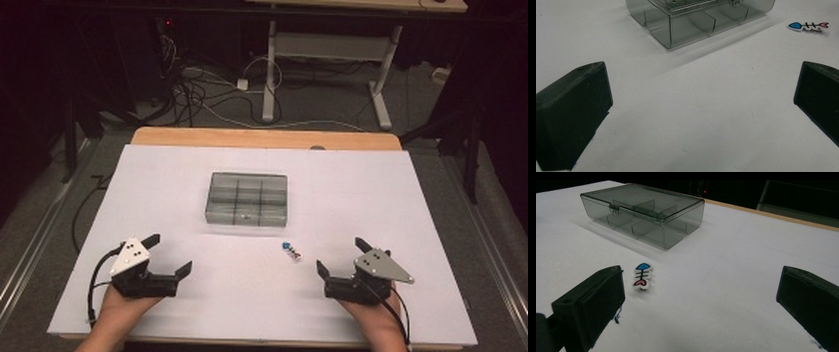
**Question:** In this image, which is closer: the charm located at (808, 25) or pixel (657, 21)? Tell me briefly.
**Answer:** I'd say pixel (657, 21).

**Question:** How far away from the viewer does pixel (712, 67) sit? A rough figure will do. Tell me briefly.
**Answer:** Estimated at 197 millimeters.

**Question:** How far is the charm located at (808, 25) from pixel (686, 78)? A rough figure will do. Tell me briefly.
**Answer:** Roughly 215 millimeters.

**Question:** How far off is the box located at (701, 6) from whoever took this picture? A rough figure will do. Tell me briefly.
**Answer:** I'd estimate 193 millimeters.

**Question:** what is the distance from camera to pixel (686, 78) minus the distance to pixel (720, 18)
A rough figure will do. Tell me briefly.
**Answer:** Looks like -38 millimeters.

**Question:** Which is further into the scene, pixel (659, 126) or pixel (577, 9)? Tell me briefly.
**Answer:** Pixel (577, 9) is the more distant one.

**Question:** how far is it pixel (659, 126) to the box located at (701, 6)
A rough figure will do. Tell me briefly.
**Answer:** My estimate is 130 millimeters.

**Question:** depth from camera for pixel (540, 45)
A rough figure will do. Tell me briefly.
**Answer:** 213 millimeters.

